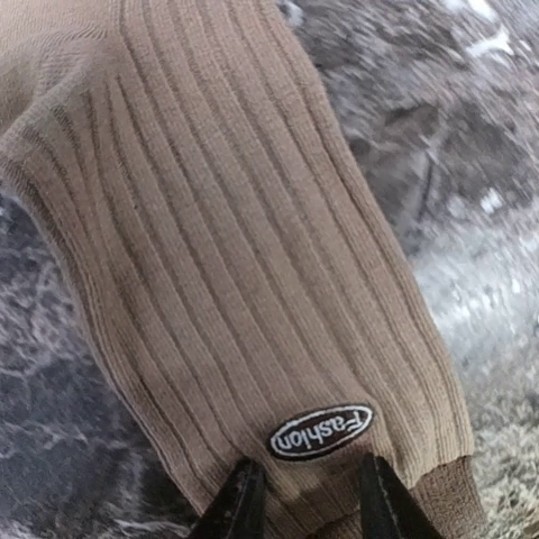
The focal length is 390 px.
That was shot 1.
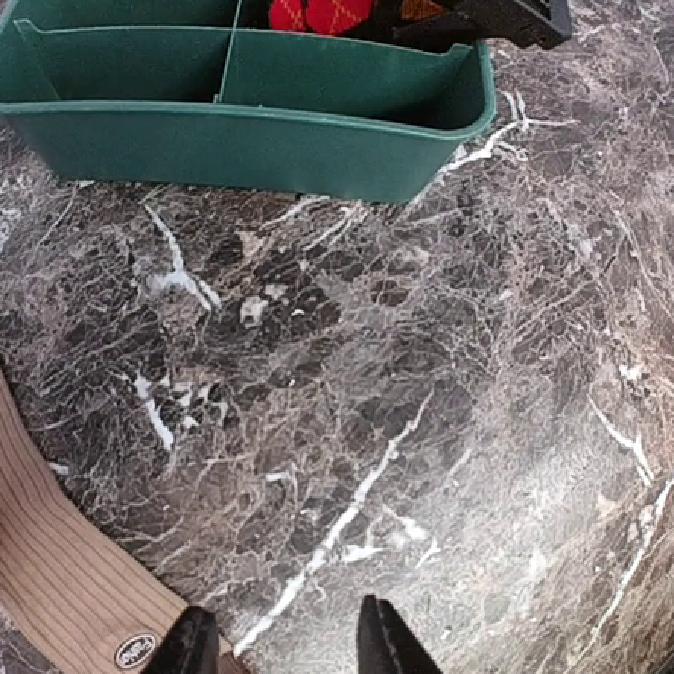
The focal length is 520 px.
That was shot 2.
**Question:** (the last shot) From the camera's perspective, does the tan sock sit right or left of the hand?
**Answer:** Left.

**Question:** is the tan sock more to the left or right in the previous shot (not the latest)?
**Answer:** Left.

